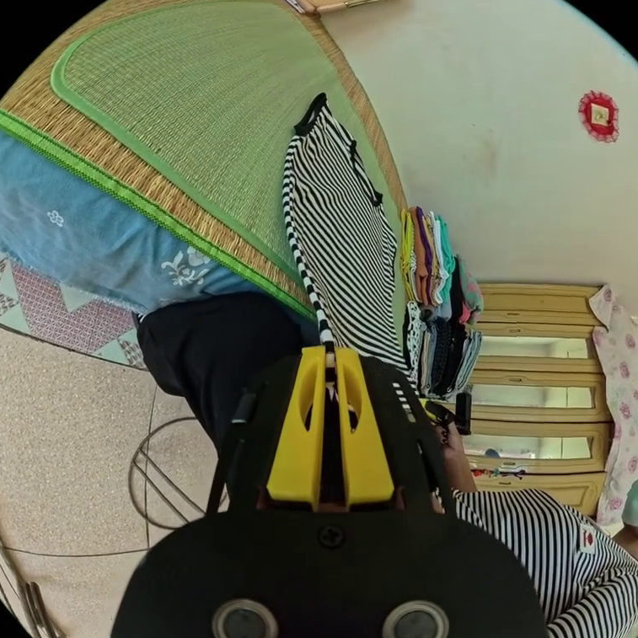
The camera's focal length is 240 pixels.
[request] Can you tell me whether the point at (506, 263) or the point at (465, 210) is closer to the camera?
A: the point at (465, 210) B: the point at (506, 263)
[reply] A
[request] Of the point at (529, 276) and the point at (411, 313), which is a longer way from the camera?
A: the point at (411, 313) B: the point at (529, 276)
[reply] B
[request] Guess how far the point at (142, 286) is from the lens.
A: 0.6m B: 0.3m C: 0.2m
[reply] B
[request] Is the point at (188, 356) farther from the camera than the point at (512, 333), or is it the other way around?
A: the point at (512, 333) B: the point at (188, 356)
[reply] A
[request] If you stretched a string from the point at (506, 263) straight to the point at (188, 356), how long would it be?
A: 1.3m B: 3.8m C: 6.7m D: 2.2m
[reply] D
